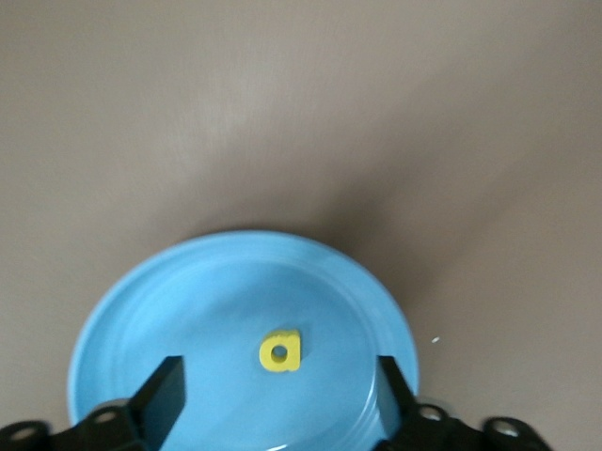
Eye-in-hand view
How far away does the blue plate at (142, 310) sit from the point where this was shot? around 21.0 cm
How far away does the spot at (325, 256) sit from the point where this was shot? around 20.2 cm
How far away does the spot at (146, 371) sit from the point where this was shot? around 22.0 cm
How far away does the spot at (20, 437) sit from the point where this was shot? around 9.6 cm
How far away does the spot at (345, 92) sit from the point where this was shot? around 21.2 cm
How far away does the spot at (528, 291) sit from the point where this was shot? around 24.7 cm
